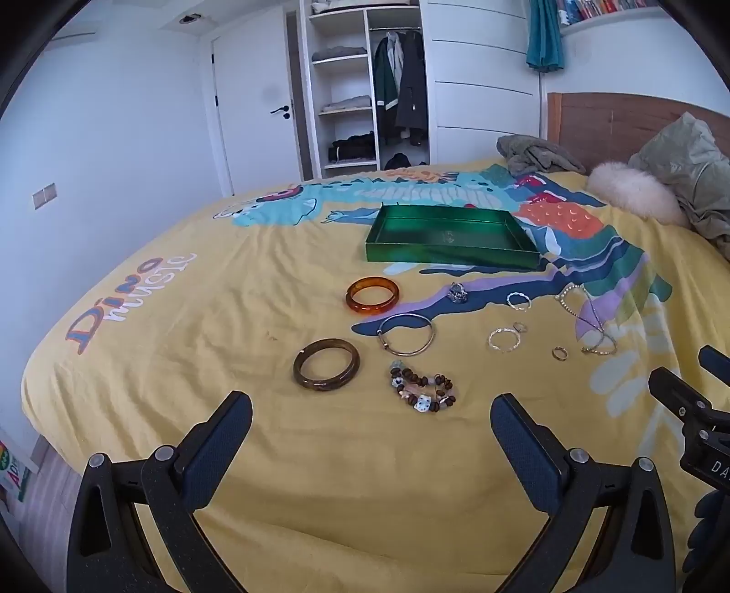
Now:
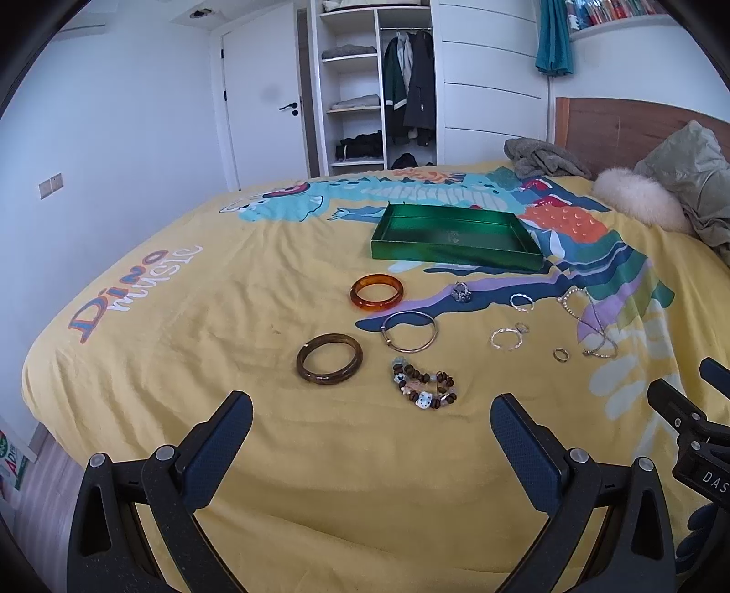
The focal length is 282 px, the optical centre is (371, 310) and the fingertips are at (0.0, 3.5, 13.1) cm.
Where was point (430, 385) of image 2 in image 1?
[428, 388]
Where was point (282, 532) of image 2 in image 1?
[285, 541]
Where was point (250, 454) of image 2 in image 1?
[250, 464]
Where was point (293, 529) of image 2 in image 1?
[295, 538]
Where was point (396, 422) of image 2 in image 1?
[395, 428]
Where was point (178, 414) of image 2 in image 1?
[177, 424]
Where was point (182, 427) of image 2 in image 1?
[182, 438]
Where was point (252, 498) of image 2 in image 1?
[253, 509]
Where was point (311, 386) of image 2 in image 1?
[309, 392]
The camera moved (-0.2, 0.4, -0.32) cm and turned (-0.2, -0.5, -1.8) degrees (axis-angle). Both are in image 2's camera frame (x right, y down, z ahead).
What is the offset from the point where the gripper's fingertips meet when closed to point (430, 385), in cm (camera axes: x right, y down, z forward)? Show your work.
In image 1: (428, 388)
Lens distortion: small
Corrected for the turn = (428, 388) rotated by (0.2, 0.5, 1.8) degrees = (428, 389)
Shift in y = 389 − 385 = 4 px, too small to triangulate
Depth by eye ≈ 27.0 cm
Right of the camera ≈ 5.9 cm
Down from the camera ≈ 7.5 cm
From the fingertips = (right, down, depth) − fingertips = (5.9, 7.5, 27.0) − (0.0, 3.5, 13.1) = (5.9, 4.0, 13.9) cm
Between the fingers? no
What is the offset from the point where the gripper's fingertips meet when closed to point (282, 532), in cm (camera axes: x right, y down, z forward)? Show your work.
In image 1: (285, 541)
Lens distortion: too large to triangulate
Depth by eye ≈ 14.9 cm
Right of the camera ≈ -6.4 cm
Down from the camera ≈ 16.0 cm
From the fingertips = (right, down, depth) − fingertips = (-6.4, 16.0, 14.9) − (0.0, 3.5, 13.1) = (-6.4, 12.5, 1.8) cm
Between the fingers? no
